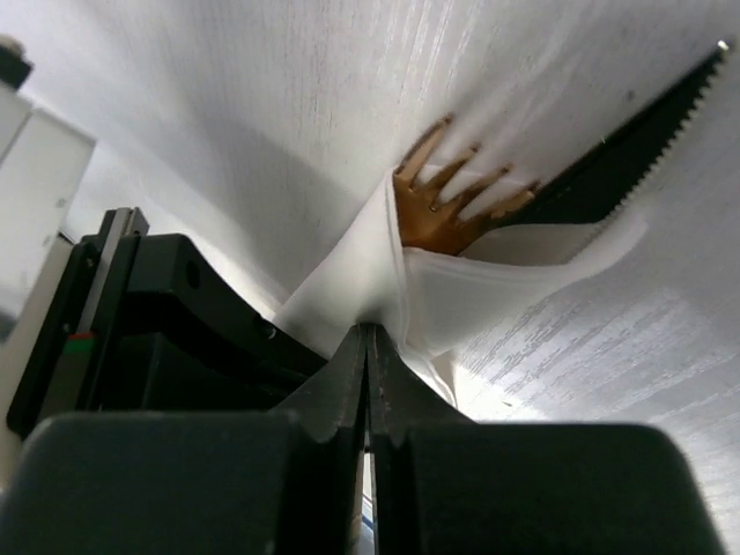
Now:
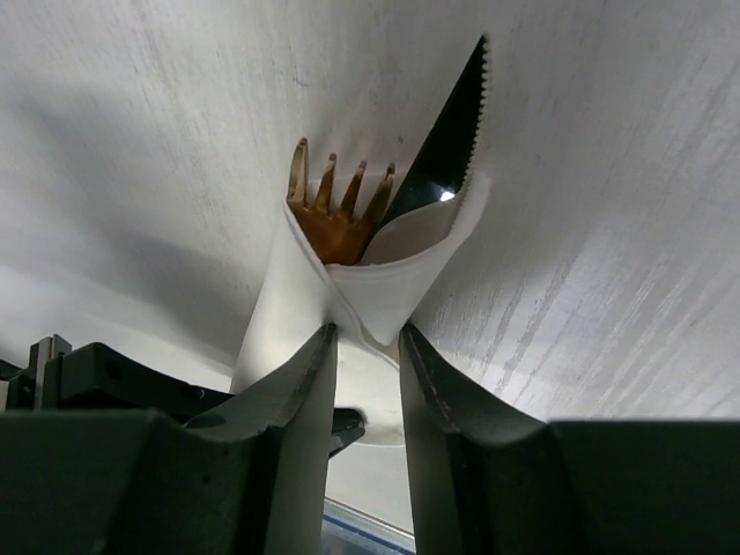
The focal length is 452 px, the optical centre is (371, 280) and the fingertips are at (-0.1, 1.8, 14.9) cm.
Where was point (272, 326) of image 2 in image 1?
[330, 286]
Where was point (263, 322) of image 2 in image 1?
[325, 277]
